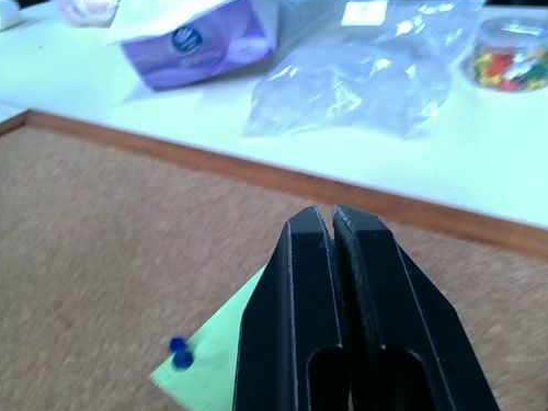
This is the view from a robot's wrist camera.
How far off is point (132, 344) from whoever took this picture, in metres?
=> 0.163
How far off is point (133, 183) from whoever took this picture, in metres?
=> 0.257
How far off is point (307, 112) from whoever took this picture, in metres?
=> 0.305
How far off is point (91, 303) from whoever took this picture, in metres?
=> 0.183
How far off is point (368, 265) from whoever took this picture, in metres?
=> 0.071
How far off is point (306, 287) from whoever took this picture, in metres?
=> 0.068
